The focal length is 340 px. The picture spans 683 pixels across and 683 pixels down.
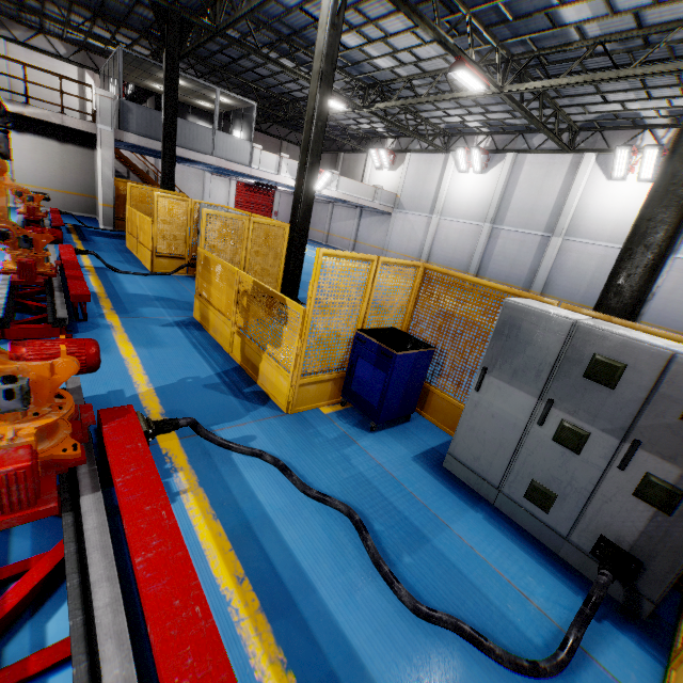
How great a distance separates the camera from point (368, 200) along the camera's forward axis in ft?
80.7

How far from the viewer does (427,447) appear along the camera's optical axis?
4613mm

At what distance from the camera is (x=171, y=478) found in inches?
128

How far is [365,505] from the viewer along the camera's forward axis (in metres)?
3.45

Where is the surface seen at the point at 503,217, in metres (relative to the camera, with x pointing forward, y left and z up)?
(20.03, -9.48, 7.29)

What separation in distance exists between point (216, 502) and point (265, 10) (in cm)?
1688

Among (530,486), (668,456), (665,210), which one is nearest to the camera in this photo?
(668,456)

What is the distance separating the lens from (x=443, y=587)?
2.80 meters

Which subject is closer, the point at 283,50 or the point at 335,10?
the point at 335,10

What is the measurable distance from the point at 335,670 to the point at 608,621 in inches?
92.7

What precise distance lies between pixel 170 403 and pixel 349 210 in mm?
28888

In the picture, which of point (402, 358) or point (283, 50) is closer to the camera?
point (402, 358)

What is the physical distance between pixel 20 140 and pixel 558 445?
75.5 feet

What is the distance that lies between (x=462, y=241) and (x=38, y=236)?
2111 centimetres

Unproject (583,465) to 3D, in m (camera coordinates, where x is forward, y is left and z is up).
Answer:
(3.12, -2.21, -1.14)

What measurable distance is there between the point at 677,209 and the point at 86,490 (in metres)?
6.18

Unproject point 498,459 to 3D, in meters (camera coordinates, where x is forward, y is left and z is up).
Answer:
(3.72, -1.72, -1.28)

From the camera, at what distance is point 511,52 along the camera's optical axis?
1198cm

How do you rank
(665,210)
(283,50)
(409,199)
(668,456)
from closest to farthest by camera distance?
1. (668,456)
2. (665,210)
3. (283,50)
4. (409,199)

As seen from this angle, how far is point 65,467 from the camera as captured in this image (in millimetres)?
2705

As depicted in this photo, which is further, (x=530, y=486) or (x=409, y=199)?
(x=409, y=199)

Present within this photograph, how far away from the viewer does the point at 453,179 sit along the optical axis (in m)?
22.3

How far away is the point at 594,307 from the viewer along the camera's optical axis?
14.2ft
